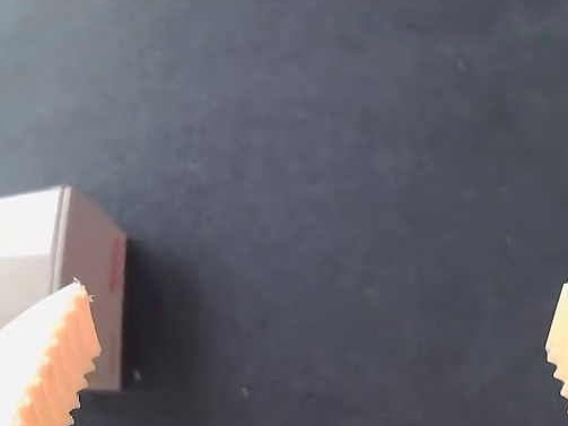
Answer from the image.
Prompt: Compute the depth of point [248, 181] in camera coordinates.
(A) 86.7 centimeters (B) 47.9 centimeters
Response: (B)

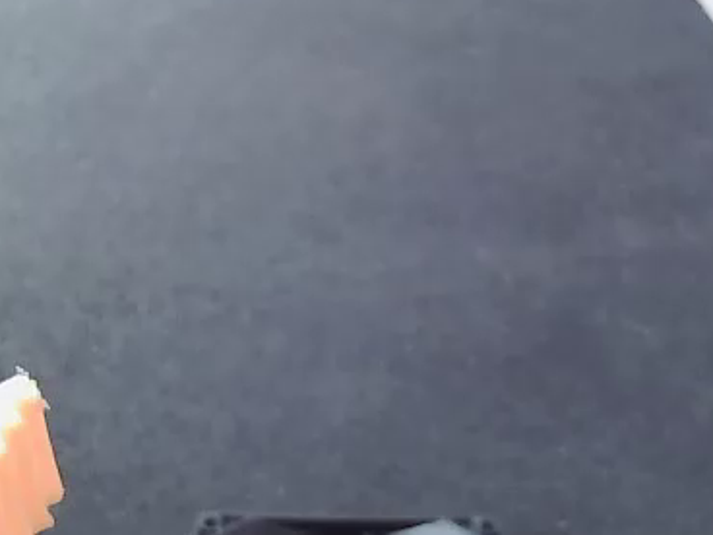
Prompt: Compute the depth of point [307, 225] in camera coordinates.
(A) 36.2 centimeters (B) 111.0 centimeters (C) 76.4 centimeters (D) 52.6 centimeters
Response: (D)

